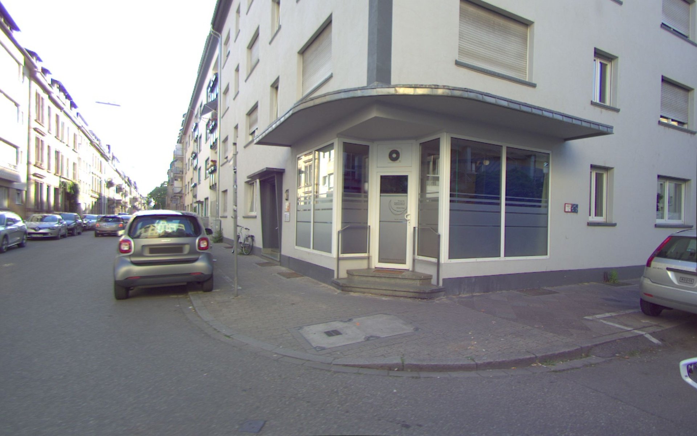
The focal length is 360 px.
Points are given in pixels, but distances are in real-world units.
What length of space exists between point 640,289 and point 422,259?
3.54 meters

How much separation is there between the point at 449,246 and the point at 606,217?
5602 mm

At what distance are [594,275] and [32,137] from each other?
37.4m

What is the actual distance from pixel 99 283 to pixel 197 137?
1109 inches

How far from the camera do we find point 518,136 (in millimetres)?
7766

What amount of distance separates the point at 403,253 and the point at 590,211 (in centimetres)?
558

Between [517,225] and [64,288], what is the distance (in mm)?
9344

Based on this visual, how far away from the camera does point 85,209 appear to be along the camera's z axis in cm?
5047

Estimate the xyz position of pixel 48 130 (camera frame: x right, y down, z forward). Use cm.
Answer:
(-2757, -787, 3250)

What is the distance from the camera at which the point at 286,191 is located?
33.0 ft

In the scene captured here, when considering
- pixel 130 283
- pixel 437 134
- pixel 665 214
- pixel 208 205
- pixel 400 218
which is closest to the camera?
pixel 130 283

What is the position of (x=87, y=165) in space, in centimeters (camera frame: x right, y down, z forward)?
(-3836, -770, 5196)

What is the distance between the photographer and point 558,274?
8498 mm

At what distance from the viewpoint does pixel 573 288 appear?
26.0 ft

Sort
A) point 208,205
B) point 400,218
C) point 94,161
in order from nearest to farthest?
point 400,218 < point 208,205 < point 94,161

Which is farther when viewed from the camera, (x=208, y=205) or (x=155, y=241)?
(x=208, y=205)

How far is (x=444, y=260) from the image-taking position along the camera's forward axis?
685 cm

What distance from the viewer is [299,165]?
956 cm

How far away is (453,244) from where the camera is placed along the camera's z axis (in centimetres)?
698

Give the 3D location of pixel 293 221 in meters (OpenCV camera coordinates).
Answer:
(-1.55, 0.03, 9.55)

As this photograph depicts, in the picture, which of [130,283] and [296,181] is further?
[296,181]

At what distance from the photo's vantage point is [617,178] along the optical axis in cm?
969
